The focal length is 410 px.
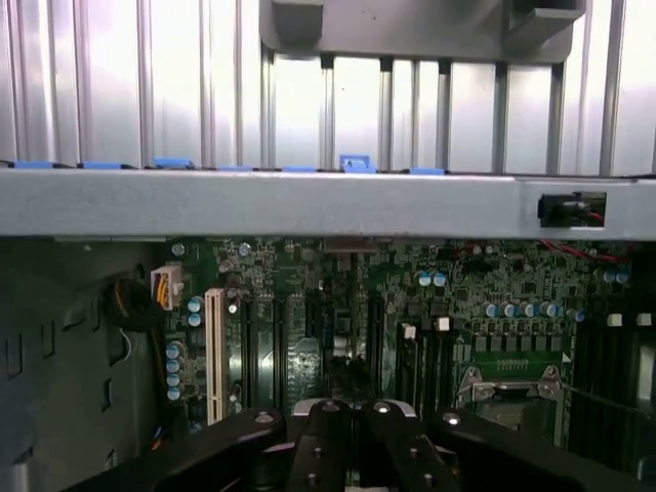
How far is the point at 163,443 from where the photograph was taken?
0.23 m

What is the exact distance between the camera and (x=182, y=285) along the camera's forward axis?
24.8 cm

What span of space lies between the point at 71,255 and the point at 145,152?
118mm

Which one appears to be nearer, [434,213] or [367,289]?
[434,213]

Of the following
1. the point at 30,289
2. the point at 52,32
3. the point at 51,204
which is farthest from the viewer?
the point at 52,32

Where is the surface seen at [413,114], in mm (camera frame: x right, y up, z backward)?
(59, 92, -273)

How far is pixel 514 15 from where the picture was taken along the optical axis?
255 millimetres

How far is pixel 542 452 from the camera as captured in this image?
85 mm

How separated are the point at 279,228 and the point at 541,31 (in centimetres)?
23.6

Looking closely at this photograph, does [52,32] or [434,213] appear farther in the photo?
[52,32]

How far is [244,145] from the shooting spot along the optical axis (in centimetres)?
26.7

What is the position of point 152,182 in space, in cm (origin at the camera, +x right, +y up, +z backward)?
(-4.5, 1.7, -10.3)

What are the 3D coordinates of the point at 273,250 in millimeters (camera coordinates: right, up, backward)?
(-34, 0, -256)

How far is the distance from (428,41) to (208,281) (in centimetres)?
21.2

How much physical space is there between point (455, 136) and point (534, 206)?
180mm

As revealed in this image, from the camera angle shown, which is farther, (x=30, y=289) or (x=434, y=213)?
(x=30, y=289)

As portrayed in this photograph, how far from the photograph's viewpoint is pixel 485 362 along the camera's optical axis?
27.0 centimetres

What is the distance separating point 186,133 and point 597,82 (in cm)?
28.4

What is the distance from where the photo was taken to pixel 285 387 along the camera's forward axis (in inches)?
10.37

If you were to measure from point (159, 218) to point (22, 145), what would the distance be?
227 mm

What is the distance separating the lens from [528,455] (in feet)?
0.28

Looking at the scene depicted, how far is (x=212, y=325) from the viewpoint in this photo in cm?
24.8

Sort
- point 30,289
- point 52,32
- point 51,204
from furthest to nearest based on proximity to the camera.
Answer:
point 52,32, point 30,289, point 51,204
